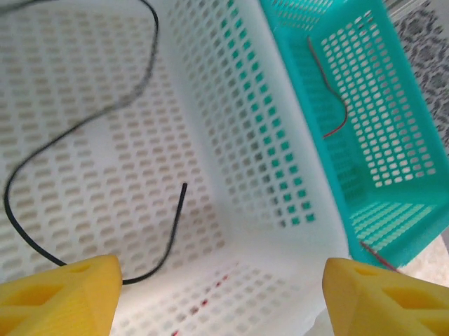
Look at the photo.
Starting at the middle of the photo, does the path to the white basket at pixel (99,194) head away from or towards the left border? towards
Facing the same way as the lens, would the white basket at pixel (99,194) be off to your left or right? left
